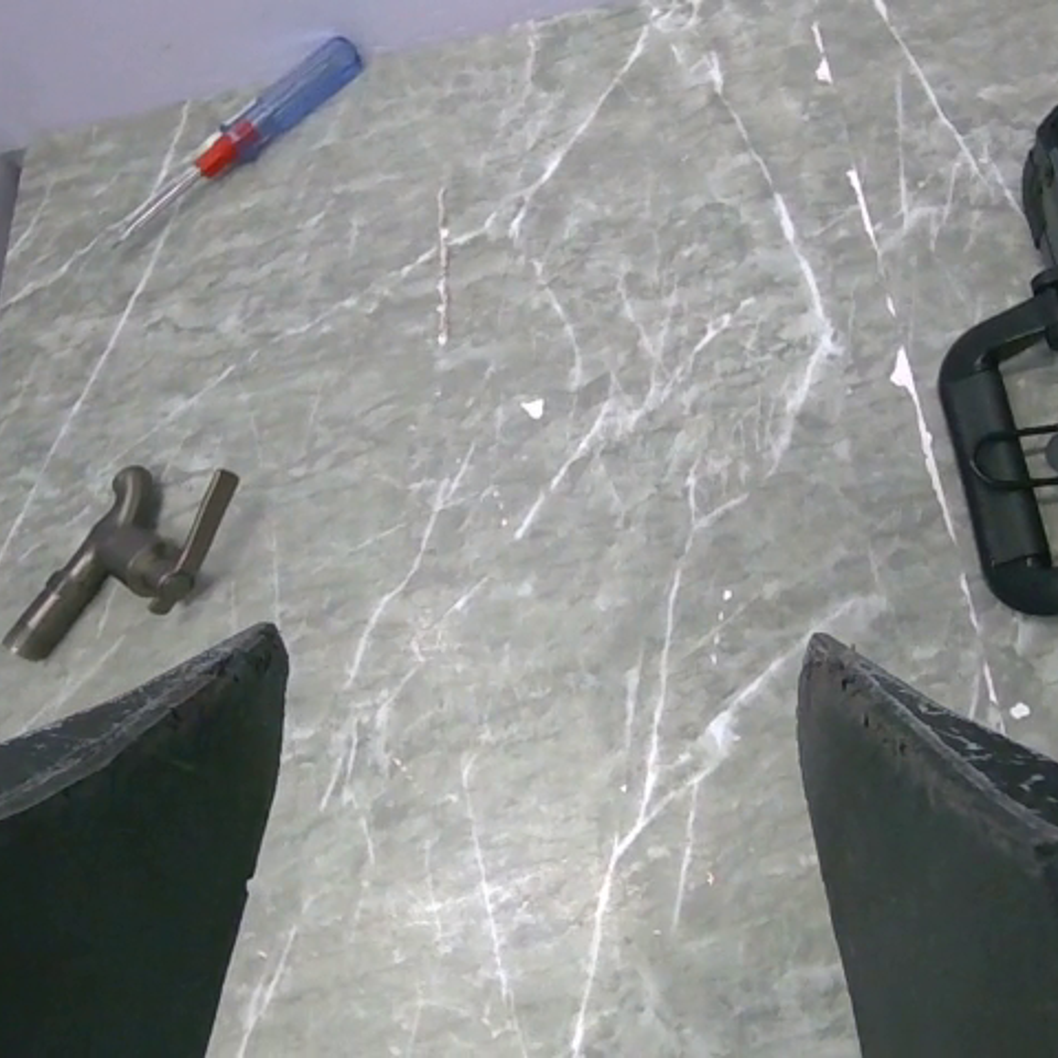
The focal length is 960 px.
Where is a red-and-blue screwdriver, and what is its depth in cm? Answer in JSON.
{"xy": [327, 71], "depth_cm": 57.6}
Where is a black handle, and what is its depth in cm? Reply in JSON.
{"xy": [1048, 589], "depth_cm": 37.8}
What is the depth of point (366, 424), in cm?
49.1
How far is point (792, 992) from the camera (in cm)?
36.2
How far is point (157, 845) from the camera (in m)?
0.101
